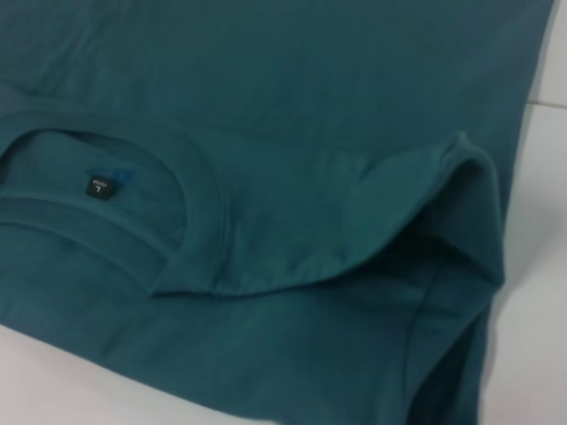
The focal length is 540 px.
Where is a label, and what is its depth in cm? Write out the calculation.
Pixel: (100, 186)
Endpoints: (97, 198), (104, 177)
Apparent size = √((104 − 97)² + (198 − 177)²) = 22 px
Real size ≈ 1.6 cm
Distance from the camera = focal length × real size / apparent size = 540 × 1.6 / 22 = 39.3 cm
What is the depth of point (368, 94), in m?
0.363
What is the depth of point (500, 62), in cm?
35.7
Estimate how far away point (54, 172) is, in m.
0.377
